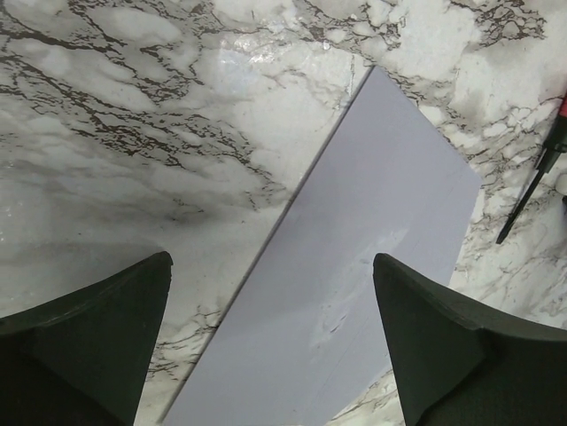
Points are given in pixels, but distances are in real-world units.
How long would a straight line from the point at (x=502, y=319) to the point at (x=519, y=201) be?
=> Taking depth into account, the point at (x=502, y=319) and the point at (x=519, y=201) are 256 mm apart.
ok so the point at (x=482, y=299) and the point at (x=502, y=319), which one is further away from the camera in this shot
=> Of the point at (x=482, y=299) and the point at (x=502, y=319), the one with the larger depth is the point at (x=482, y=299).
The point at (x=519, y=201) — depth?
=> Seen from the camera, the point at (x=519, y=201) lies at a depth of 287 mm.
